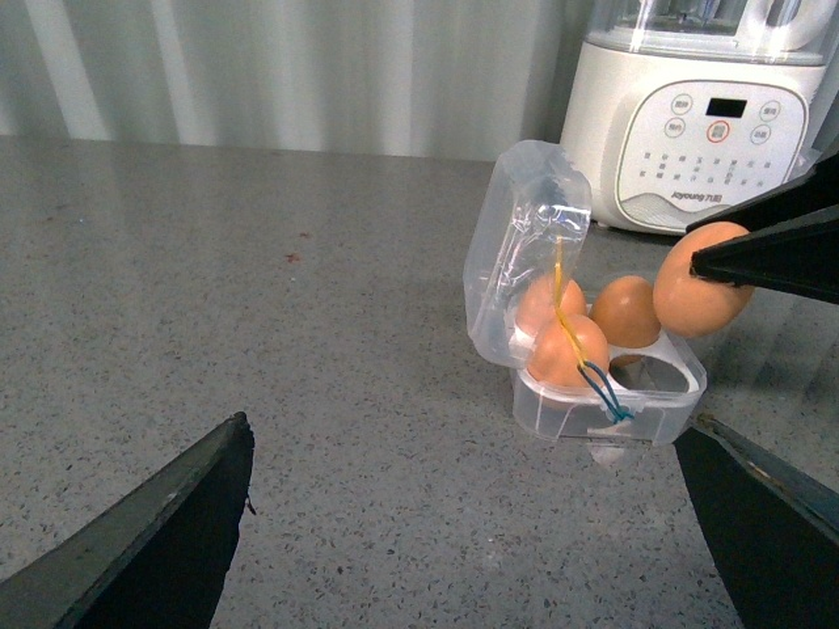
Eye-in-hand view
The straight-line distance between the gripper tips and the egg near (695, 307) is 18.0 centimetres.
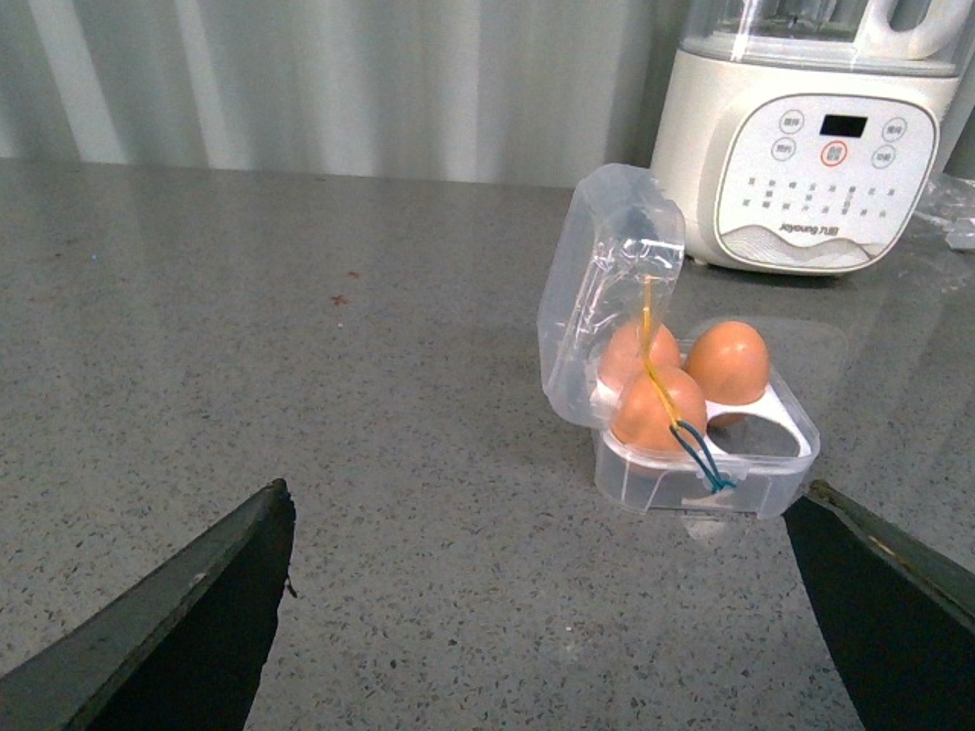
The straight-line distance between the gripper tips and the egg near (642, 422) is 16.7 centimetres.
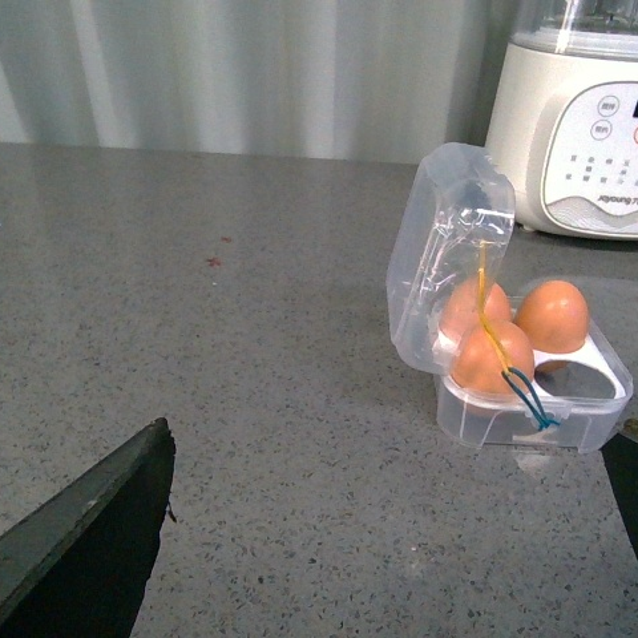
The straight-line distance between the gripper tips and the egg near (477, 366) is 16.6 centimetres.
